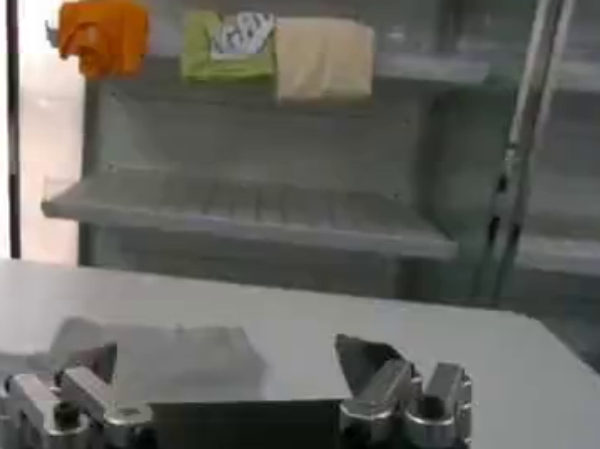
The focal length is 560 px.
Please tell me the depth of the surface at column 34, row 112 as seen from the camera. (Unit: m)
1.68 meters

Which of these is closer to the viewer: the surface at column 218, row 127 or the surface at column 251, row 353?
the surface at column 251, row 353

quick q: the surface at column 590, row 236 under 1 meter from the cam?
no

